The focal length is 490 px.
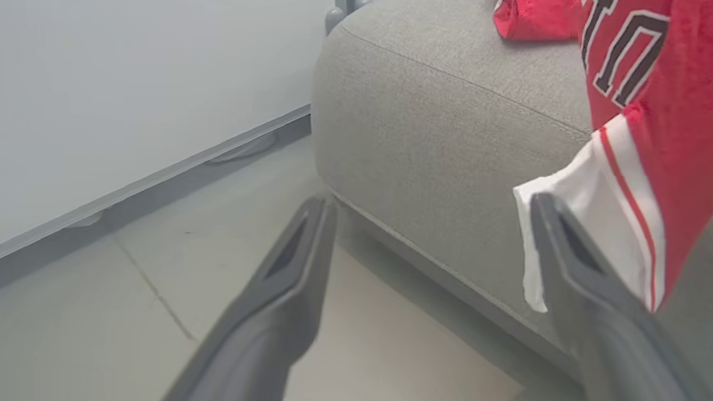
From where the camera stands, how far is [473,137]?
431 mm

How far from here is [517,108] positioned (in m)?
0.400

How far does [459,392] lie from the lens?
0.562m

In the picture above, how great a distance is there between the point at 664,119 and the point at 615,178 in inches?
1.37

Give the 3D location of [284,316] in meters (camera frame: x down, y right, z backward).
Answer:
(0.019, -0.011, -0.082)

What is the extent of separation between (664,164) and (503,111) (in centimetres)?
21.6

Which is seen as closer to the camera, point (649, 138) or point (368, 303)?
point (649, 138)

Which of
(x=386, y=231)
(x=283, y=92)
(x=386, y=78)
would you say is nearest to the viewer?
(x=386, y=78)

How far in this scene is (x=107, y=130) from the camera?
723mm

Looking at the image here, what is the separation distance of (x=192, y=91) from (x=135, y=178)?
15.4cm

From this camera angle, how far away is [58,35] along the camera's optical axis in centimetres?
62.6

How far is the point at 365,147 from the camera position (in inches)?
21.93

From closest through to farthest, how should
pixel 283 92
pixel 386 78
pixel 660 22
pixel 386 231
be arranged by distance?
pixel 660 22, pixel 386 78, pixel 386 231, pixel 283 92

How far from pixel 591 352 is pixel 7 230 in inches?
31.43

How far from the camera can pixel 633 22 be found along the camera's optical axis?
20.6 cm

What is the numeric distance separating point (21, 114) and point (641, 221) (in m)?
0.698

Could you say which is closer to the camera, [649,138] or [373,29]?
[649,138]

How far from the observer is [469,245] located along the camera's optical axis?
494 mm

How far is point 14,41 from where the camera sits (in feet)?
1.970

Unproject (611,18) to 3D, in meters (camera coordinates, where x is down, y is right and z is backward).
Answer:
(-0.090, 0.125, -0.216)

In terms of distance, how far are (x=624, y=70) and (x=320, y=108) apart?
0.426 metres

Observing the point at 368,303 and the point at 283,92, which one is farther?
the point at 283,92

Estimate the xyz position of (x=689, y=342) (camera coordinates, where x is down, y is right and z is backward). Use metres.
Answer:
(0.115, 0.261, -0.345)
